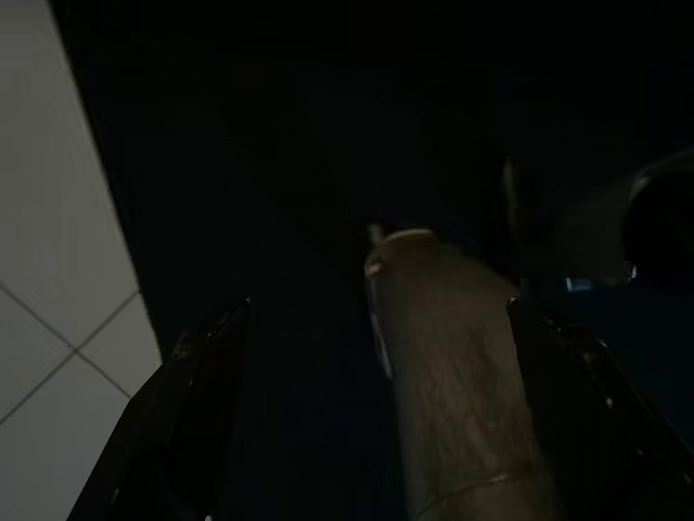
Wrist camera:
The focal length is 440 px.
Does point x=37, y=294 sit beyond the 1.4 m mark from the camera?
nope
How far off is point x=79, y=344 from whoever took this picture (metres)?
0.569 m
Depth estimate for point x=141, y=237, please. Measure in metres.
0.559 m
